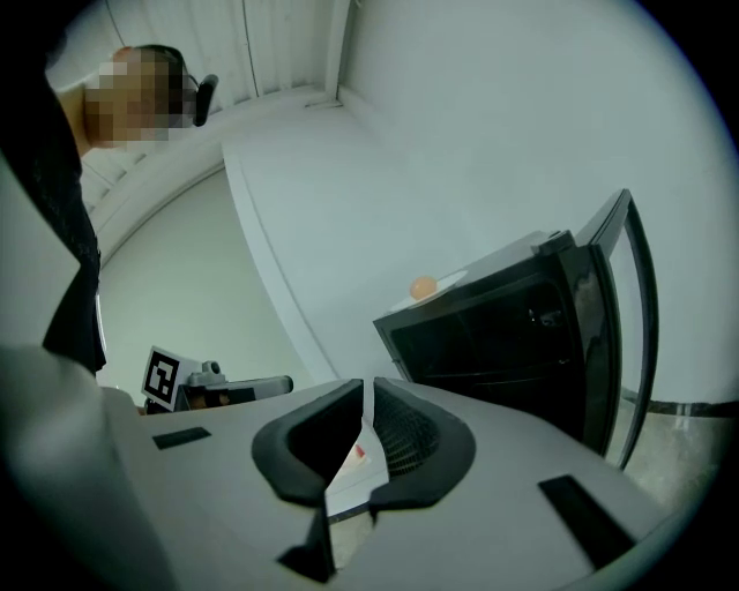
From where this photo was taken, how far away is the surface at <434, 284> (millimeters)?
I'd estimate 300 millimeters.
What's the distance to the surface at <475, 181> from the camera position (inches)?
27.3 inches.
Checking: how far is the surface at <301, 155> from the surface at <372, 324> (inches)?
approx 44.1 inches
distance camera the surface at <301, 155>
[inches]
The depth is 35.3 inches.
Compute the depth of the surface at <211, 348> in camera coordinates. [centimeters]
Around 78.1 centimeters.
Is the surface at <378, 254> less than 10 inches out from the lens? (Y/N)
N
